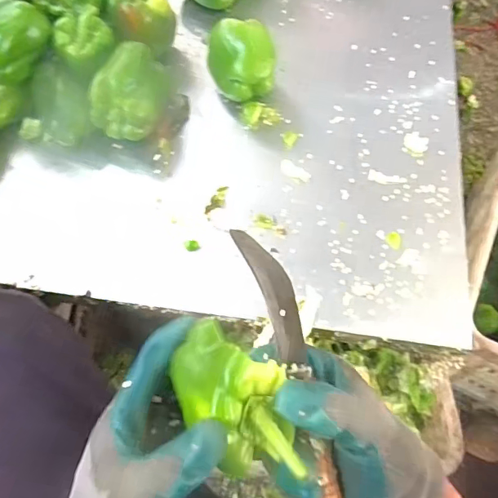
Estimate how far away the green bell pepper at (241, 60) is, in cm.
65.2
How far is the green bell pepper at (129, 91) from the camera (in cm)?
63.3
